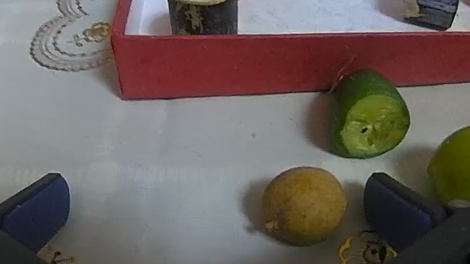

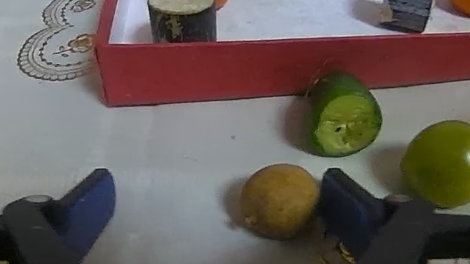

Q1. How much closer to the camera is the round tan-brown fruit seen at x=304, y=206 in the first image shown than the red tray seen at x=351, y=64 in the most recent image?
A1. 0.073 m

